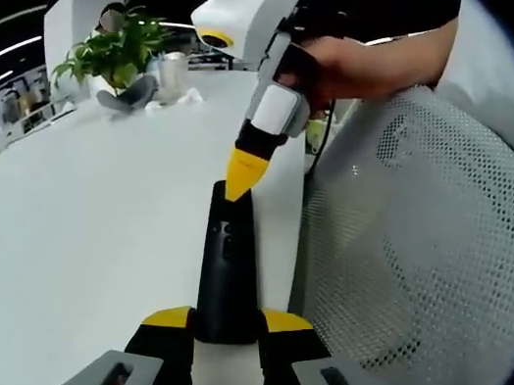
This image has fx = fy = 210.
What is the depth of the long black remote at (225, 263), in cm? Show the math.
Actual size ≈ 3.7 cm
Endpoints: (202, 263), (255, 263)
Size in the image = 255 - 202 = 53 px
Depth = focal length · actual size / size in the image = 210 · 3.7 / 53 = 14.7 cm
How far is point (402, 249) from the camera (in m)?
0.09
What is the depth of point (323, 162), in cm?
21.6
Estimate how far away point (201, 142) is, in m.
0.31
